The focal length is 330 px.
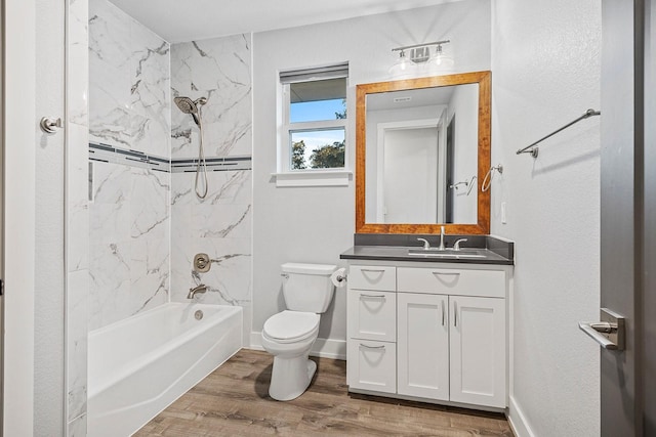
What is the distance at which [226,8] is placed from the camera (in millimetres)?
2494

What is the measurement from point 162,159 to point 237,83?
938 millimetres

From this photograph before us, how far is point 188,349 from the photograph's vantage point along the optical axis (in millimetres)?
2191

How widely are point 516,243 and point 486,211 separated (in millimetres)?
609

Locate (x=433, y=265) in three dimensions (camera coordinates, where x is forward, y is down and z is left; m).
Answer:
(1.94, 0.28, -0.61)

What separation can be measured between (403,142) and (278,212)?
1150 millimetres

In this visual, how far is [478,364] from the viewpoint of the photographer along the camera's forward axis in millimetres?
1881

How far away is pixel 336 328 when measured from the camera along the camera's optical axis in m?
2.68

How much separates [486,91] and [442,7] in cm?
71

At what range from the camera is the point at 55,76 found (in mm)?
1300

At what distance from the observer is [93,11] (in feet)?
7.54

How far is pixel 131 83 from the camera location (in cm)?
261

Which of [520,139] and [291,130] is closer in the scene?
[520,139]

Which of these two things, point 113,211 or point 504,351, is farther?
point 113,211

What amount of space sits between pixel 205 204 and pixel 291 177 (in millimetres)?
838

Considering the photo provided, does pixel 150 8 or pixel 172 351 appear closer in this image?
pixel 172 351

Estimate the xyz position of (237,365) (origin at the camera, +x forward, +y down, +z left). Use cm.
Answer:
(254, 112, 69)

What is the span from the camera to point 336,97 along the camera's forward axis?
275cm

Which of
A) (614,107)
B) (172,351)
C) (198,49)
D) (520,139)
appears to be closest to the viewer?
(614,107)

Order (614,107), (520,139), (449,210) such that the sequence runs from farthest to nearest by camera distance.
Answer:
1. (449,210)
2. (520,139)
3. (614,107)

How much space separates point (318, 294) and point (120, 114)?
2023 mm

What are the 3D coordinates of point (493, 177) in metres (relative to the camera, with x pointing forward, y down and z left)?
(2.27, -0.28, -1.13)

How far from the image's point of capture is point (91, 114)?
228 centimetres
